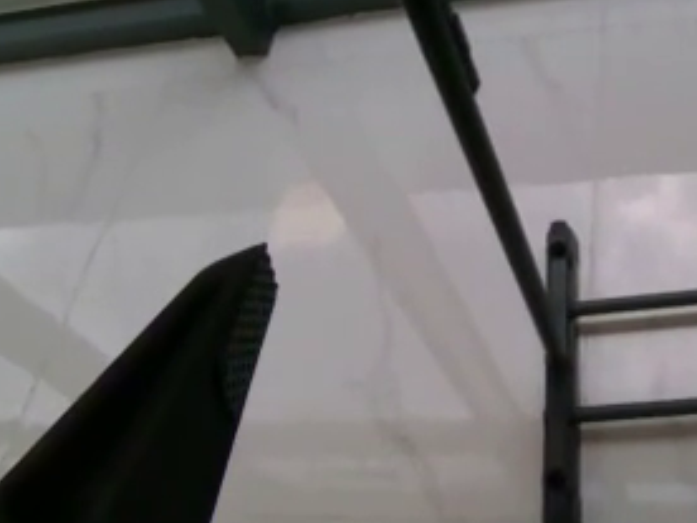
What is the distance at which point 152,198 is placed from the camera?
1378 millimetres

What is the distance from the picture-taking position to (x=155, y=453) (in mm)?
166

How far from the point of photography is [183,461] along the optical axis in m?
0.178

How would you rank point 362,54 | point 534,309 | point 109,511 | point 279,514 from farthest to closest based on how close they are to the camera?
point 362,54 → point 279,514 → point 534,309 → point 109,511

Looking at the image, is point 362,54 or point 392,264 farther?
point 362,54

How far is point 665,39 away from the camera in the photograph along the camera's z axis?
3.844 feet

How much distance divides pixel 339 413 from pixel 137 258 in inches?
17.72

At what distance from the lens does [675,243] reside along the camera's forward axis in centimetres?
97.0

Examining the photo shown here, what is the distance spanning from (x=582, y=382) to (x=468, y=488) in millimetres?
177

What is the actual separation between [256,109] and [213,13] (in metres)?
0.170

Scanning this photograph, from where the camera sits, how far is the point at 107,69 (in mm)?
1602

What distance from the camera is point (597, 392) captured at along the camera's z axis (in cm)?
90.8

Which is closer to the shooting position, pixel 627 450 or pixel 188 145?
pixel 627 450

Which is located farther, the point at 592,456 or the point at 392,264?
the point at 392,264

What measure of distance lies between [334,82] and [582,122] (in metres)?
0.434

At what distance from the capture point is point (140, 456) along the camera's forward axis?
16.2 cm

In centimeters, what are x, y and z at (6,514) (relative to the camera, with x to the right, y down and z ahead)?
(-5.6, 4.2, 15.0)

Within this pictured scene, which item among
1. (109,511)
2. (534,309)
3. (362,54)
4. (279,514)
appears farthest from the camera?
(362,54)

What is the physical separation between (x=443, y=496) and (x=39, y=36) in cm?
116.3

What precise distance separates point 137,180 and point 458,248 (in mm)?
579

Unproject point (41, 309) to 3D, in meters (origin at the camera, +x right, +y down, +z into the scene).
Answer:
(-0.438, 0.072, 1.324)

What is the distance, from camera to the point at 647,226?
100.1 cm

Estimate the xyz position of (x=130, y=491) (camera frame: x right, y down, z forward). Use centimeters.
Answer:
(-3.8, 4.1, 15.8)
